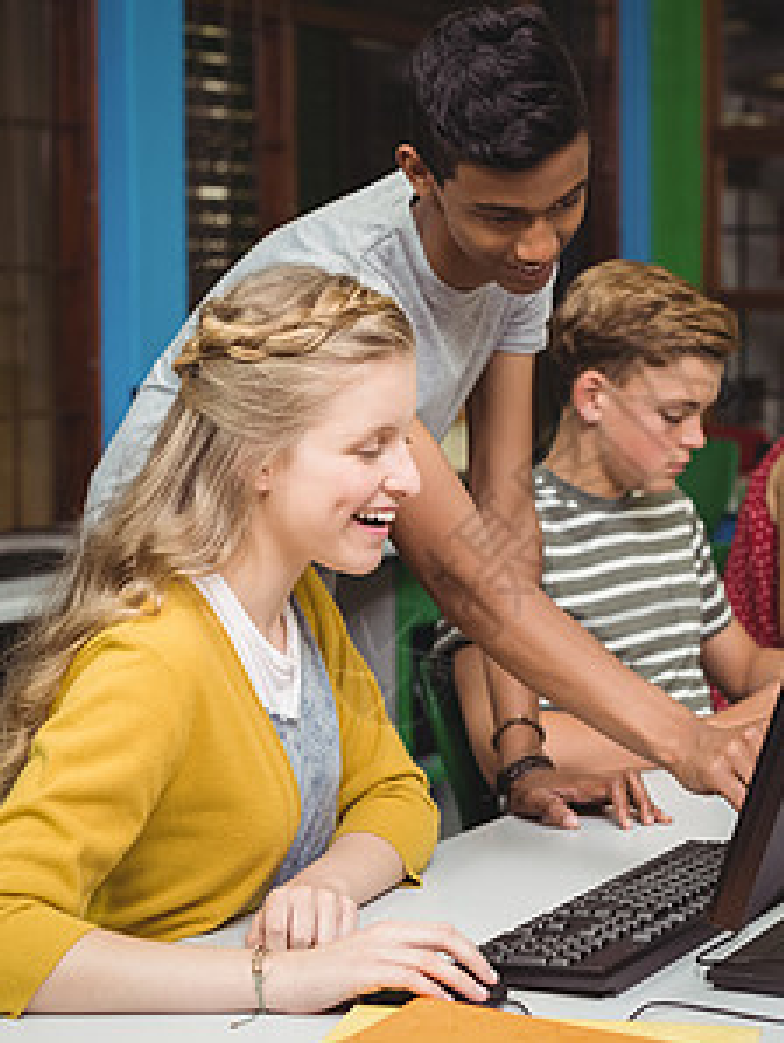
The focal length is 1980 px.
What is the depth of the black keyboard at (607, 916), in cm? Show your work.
Opposite edges: (491, 964), (727, 846)
Real size ≈ 19.5 cm
Size in the image = sqrt((727 - 491)^2 + (964 - 846)^2) = 264 px
Distance = focal length * real size / size in the image = 1980 * 19.5 / 264 = 146.2 cm
